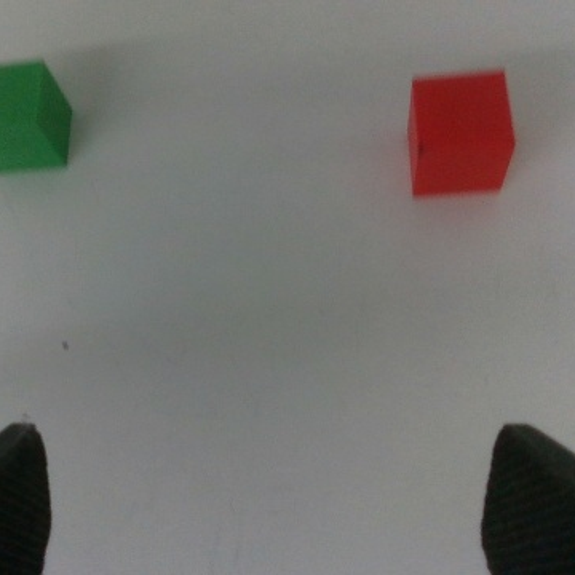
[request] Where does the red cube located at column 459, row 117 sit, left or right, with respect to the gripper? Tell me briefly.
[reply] The red cube located at column 459, row 117? right.
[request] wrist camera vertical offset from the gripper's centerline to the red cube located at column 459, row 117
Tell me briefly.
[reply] Go 2 centimeters up.
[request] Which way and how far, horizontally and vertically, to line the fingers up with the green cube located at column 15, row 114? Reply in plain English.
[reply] 14 centimeters to the left and 2 centimeters up to line up with the green cube located at column 15, row 114.
